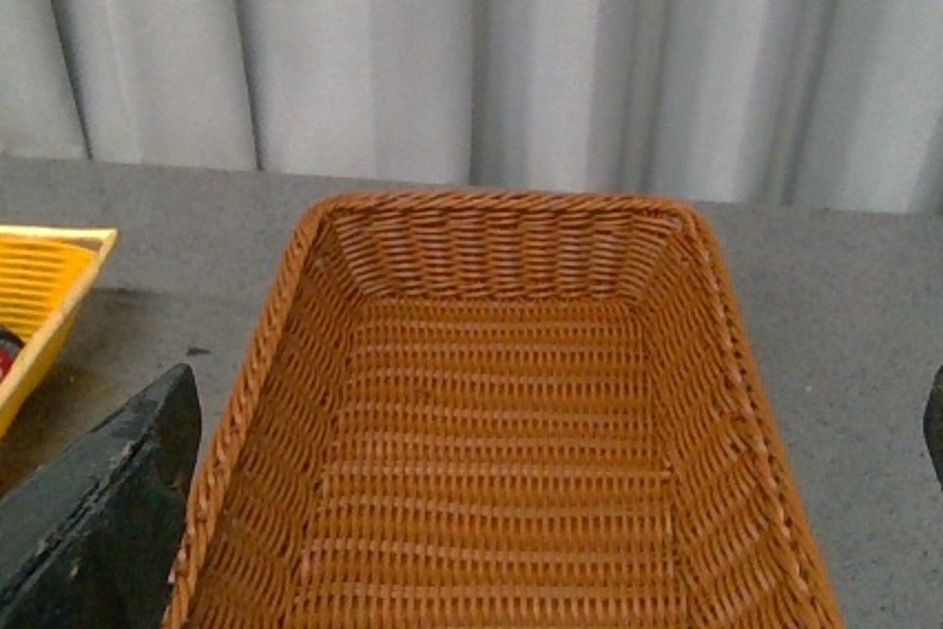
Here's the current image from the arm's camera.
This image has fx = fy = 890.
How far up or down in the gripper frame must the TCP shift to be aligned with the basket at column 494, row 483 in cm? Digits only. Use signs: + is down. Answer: 27
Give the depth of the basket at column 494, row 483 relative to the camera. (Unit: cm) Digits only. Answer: 42
